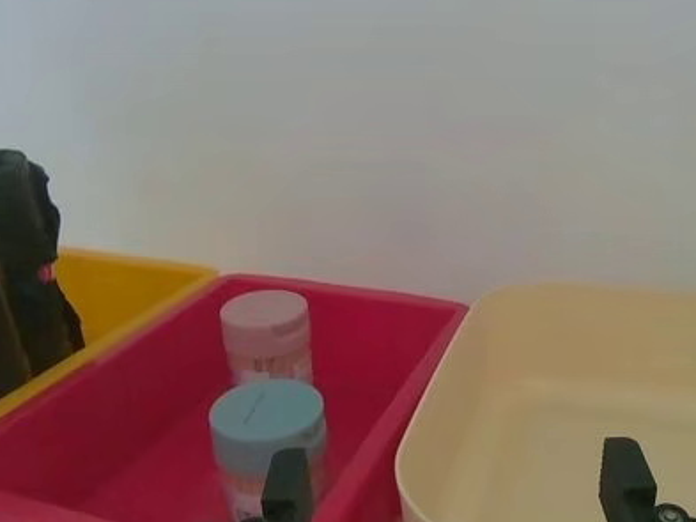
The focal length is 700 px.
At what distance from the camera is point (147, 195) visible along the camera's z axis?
0.626 meters

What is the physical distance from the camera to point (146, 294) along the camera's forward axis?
521 mm

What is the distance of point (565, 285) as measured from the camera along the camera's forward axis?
17.27 inches

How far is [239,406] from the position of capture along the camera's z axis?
0.308m

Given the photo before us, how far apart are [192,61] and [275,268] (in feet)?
0.568

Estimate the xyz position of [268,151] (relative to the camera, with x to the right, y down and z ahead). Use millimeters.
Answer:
(-60, -84, 560)

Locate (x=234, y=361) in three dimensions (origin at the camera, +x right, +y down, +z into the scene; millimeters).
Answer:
(-63, 58, 401)

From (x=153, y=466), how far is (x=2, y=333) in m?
0.107

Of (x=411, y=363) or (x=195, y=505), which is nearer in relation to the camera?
(x=195, y=505)

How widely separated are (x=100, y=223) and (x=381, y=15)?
1.089ft

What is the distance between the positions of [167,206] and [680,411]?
44.2cm

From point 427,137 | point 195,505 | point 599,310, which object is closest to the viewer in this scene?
point 195,505

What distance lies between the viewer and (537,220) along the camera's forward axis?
1.611ft

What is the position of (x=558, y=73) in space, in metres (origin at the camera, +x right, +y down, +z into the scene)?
(0.138, -0.122, 0.451)

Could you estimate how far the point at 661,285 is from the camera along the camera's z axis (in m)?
0.471

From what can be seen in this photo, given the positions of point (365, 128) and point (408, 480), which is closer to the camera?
point (408, 480)

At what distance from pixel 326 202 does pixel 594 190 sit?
0.205m

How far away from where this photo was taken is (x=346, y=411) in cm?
44.4

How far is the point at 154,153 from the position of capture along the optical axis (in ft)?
1.988

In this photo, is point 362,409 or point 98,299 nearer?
point 362,409

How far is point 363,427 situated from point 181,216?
11.11 inches

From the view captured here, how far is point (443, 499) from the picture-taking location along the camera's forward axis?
354 millimetres

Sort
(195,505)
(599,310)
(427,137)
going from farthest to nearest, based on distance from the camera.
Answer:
(427,137) > (599,310) > (195,505)
